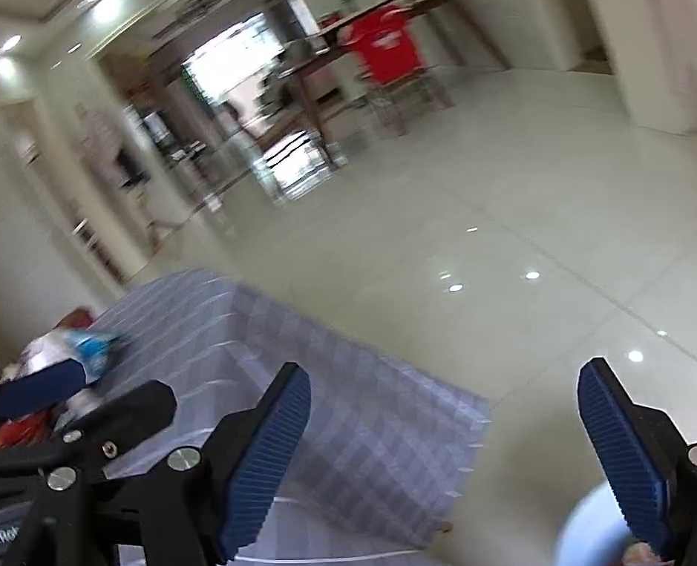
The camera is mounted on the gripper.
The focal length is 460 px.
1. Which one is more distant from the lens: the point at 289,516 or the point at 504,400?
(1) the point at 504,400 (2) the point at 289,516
(1)
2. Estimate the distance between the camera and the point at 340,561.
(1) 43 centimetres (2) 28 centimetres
(2)
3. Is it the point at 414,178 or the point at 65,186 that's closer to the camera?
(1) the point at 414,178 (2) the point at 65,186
(1)
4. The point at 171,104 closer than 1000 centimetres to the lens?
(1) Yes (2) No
(1)
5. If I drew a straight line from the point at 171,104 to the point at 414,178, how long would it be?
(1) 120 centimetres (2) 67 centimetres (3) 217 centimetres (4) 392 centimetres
(4)
